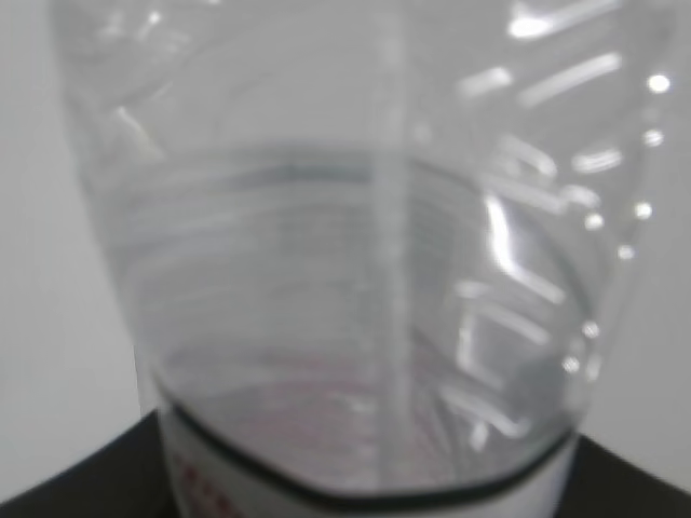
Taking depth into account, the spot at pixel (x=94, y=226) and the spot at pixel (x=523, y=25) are 39.7 centimeters apart.
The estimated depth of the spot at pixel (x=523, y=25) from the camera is 46.0 centimeters.
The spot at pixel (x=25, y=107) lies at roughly 35.0 centimeters from the camera.
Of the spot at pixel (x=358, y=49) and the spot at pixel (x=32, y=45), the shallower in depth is the spot at pixel (x=32, y=45).
